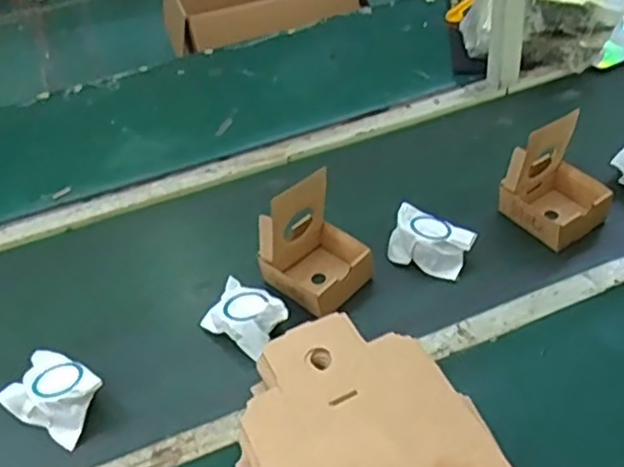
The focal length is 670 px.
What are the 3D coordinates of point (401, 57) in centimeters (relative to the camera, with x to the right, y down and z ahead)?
(17.2, -33.9, 129.0)

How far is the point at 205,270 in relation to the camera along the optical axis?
1.07 metres

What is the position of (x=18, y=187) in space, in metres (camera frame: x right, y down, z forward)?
(-0.470, -0.073, 1.108)

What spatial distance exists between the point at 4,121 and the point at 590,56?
1.06 m

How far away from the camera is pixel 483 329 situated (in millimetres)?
786

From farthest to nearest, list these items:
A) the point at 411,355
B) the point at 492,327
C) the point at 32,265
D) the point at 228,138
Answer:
the point at 228,138 → the point at 32,265 → the point at 492,327 → the point at 411,355

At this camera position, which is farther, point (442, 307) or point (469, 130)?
point (469, 130)

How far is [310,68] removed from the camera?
1.30m

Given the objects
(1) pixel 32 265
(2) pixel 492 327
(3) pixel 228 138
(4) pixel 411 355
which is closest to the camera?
(4) pixel 411 355

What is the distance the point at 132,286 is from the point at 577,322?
0.64 m

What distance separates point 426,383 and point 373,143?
579 millimetres

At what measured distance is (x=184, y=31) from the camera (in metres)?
2.51

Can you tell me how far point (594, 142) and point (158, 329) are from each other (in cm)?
74.5

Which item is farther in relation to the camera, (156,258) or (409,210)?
(156,258)

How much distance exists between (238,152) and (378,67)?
13.43 inches

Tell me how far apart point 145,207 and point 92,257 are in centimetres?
10.8

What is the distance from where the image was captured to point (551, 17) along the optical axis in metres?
1.16

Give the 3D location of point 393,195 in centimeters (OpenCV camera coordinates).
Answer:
(13.0, -6.1, 107.5)

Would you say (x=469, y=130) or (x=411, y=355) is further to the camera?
(x=469, y=130)

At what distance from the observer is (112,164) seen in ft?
3.72

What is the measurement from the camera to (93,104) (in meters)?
1.29

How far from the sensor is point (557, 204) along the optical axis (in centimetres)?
91.5

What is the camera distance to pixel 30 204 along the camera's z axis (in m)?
1.08
